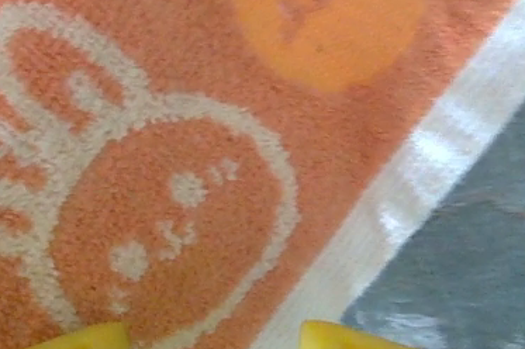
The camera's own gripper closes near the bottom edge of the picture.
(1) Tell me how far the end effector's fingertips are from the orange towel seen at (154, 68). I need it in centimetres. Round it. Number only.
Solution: 5
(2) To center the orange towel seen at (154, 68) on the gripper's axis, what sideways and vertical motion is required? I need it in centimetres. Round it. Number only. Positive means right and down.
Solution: (-1, -4)
